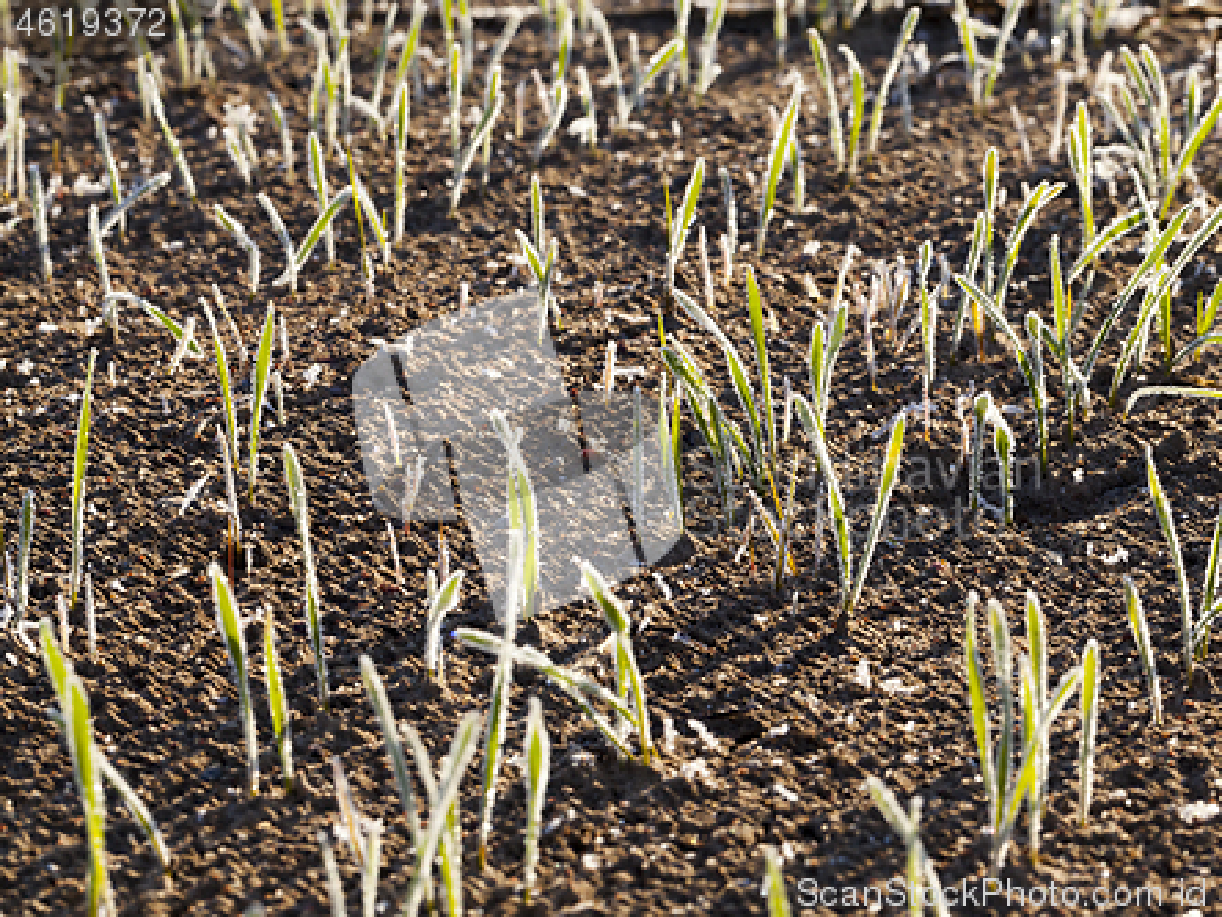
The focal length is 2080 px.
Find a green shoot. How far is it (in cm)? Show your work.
Pixel: (499, 692)
Edge pixels: (480, 868), (518, 532)
Apparent span = √((518 - 480)² + (868 - 532)²) = 338 px
True span ≈ 8.7 cm
Distance = focal length · true span / apparent span = 2080 · 8.7 / 338 = 53.5 cm
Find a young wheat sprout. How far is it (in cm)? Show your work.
Pixel: (306, 571)
Edge pixels: (290, 444), (326, 709)
Apparent span = √((326 - 290)² + (709 - 444)²) = 267 px
True span ≈ 7.3 cm
Distance = focal length · true span / apparent span = 2080 · 7.3 / 267 = 56.9 cm
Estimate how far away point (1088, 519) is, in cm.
65.8
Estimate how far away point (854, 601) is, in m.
0.624
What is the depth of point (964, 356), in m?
0.730
